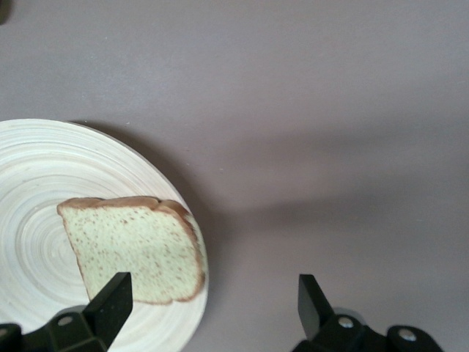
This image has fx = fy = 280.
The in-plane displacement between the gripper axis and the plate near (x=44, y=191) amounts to 177 millimeters left and 33 millimeters up.
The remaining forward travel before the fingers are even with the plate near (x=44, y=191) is 118 millimeters.
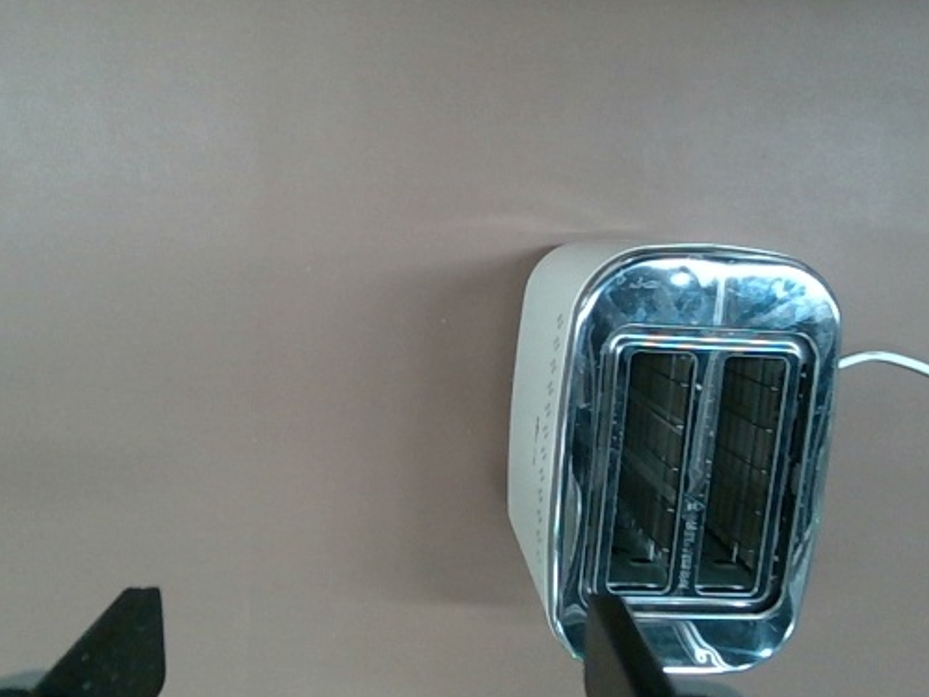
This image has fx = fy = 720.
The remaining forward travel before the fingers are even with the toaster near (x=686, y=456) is 242 millimeters.
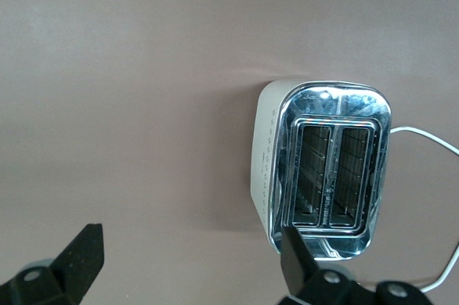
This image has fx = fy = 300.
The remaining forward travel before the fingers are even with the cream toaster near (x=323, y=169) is 247 millimeters.
